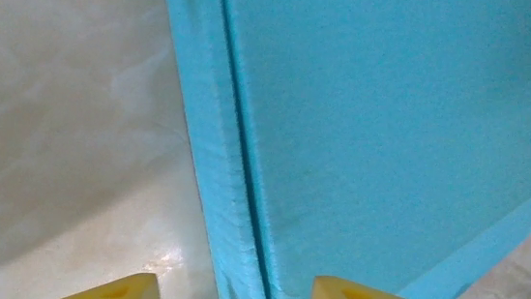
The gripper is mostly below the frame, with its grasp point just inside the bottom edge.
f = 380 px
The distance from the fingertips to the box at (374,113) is 7.5 cm.
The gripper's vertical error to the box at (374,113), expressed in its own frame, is 2.8 cm up.
